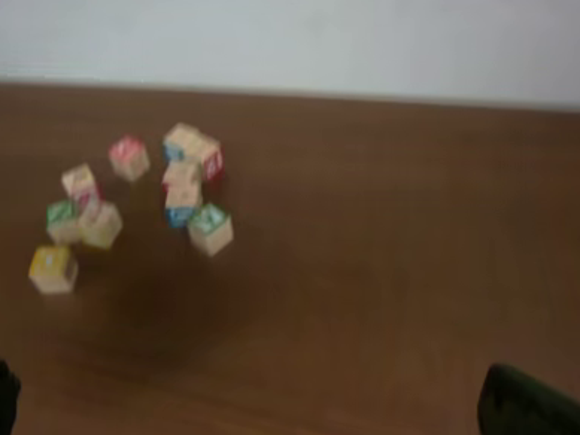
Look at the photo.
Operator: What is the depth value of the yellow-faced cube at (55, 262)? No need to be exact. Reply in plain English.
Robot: The depth is 44 cm.
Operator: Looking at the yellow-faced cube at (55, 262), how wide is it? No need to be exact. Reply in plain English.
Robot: Close to 4 cm.
